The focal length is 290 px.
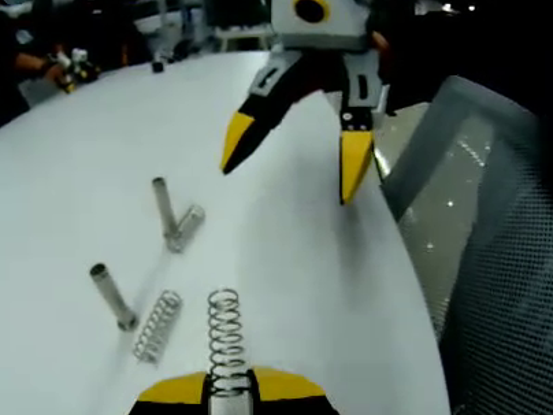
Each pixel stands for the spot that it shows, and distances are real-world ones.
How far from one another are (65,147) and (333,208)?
50.2 cm

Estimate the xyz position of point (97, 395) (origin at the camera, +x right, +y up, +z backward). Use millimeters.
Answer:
(-107, -117, -128)

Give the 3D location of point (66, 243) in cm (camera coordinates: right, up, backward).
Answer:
(-21.1, -3.2, -23.7)

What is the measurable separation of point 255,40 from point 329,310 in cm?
520.8

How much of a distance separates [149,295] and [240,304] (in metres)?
0.070

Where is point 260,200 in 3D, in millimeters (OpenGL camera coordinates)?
(-16, 7, -299)

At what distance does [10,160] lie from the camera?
43.1 centimetres

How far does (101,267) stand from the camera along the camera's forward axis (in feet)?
0.472

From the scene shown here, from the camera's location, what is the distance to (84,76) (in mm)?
1123

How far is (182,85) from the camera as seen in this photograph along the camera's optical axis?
0.778m

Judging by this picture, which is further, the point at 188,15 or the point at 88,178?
the point at 188,15

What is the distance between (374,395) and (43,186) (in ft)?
1.538

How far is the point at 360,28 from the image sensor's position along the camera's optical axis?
7.24 inches

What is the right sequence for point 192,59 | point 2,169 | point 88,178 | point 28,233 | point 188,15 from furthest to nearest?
1. point 188,15
2. point 192,59
3. point 2,169
4. point 88,178
5. point 28,233

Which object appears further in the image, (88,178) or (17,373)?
(88,178)

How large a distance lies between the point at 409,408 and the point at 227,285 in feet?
0.520

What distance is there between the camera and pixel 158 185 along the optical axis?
216 millimetres

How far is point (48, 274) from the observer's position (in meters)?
0.201

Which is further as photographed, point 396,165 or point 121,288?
point 396,165

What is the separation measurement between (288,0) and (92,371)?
298mm

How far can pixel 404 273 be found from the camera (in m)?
0.225

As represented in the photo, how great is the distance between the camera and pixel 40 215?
27.2 cm

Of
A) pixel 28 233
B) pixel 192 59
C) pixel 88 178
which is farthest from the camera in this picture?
pixel 192 59
